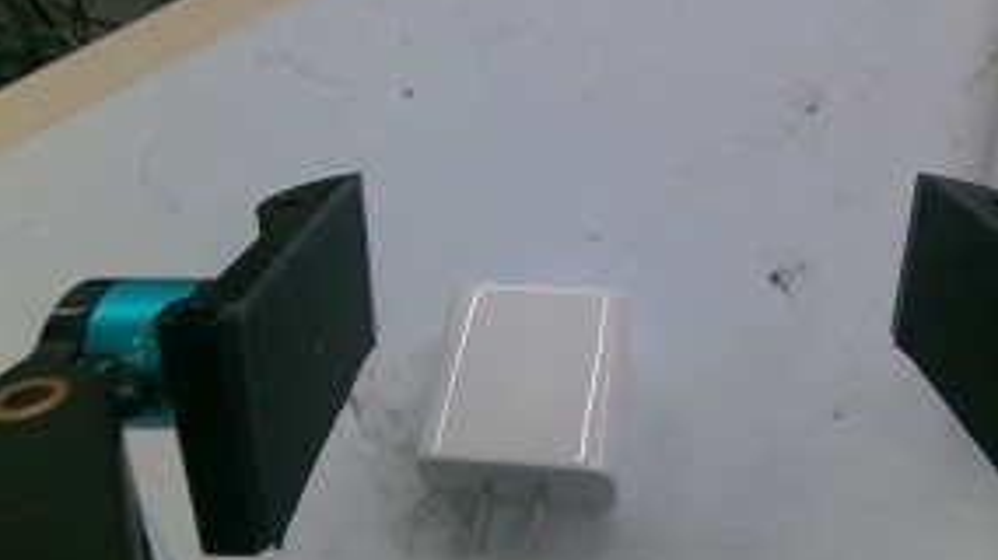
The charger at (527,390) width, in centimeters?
4.4 centimeters

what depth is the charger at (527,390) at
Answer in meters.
0.179 meters

